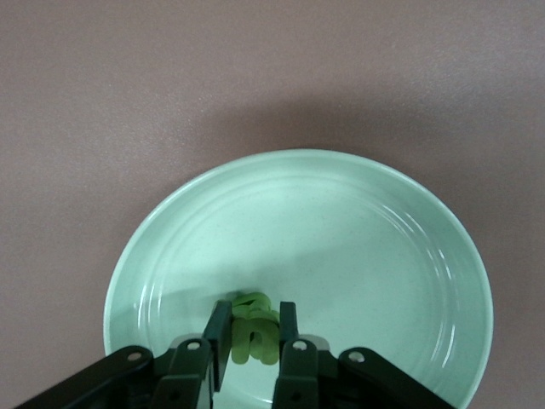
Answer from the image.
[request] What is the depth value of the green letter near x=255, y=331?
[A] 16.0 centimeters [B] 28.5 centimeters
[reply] [A] 16.0 centimeters
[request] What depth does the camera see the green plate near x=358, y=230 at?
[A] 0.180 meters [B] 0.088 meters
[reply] [A] 0.180 meters
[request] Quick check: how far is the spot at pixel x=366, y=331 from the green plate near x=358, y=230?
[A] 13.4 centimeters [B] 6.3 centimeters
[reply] [B] 6.3 centimeters
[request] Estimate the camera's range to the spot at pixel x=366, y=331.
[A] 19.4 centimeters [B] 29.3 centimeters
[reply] [A] 19.4 centimeters
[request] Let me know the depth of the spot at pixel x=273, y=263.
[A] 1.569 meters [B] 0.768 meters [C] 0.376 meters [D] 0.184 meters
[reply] [D] 0.184 meters
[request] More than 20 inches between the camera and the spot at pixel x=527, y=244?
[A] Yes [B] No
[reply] [B] No
